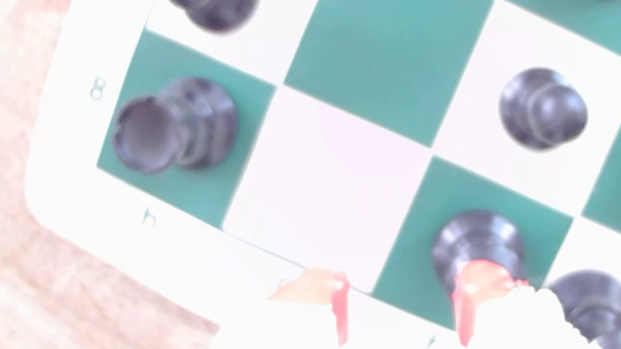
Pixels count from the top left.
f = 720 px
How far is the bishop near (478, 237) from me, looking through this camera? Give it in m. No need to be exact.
0.15 m

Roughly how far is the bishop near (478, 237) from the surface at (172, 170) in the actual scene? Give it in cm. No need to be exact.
7 cm

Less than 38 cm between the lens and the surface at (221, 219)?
yes

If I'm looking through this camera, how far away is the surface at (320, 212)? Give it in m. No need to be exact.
0.16 m

